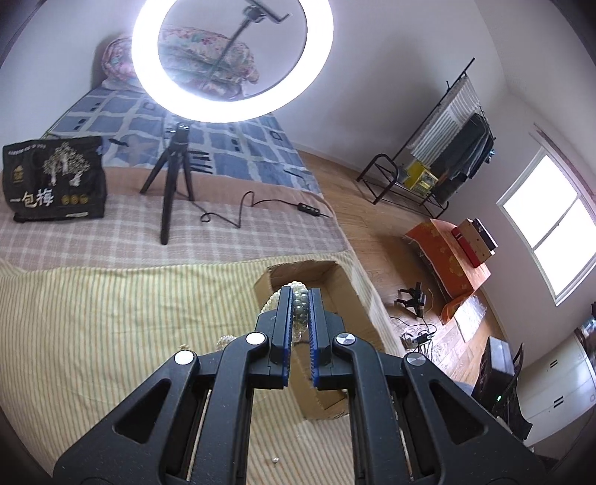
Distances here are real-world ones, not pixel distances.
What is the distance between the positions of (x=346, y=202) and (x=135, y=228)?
144.2 cm

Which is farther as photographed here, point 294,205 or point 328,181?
point 328,181

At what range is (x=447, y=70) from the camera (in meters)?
1.42

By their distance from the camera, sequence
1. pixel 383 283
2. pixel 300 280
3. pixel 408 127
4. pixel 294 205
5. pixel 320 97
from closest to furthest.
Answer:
pixel 300 280 < pixel 294 205 < pixel 383 283 < pixel 320 97 < pixel 408 127

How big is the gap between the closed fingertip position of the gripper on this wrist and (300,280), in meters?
0.31

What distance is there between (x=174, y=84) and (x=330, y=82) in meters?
1.55

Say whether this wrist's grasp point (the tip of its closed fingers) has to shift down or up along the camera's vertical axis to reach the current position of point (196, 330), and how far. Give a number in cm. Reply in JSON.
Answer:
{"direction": "down", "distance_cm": 10.2}

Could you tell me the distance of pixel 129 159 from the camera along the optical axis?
421 millimetres

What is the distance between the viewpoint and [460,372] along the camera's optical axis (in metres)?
1.01

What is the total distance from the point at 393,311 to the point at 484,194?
2380 mm

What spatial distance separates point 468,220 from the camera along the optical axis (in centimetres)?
155.2

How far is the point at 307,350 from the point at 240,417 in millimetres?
295

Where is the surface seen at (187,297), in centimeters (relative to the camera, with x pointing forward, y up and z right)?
(31.1, -9.4, -16.8)

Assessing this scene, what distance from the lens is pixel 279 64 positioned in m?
1.20

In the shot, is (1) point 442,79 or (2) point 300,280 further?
(1) point 442,79

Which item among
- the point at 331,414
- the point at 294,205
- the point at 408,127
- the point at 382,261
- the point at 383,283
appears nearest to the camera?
the point at 331,414

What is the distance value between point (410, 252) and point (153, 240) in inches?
68.31

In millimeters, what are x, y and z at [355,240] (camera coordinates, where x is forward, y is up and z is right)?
(1321, -29, 330)

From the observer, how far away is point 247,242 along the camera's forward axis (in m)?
0.45

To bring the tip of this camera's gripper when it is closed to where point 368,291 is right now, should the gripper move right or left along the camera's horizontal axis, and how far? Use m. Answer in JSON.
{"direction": "right", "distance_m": 0.170}

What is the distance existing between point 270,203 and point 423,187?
204.9cm

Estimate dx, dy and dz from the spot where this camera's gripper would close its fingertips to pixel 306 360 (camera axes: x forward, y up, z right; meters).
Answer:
(0.168, -0.147, 0.011)

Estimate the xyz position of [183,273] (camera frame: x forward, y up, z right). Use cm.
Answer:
(32.9, -6.0, -18.4)

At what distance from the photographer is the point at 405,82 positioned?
1496 mm

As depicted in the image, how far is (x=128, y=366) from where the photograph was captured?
19.6 centimetres

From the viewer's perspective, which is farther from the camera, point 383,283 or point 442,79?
point 442,79

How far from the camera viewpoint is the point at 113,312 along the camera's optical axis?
228 millimetres
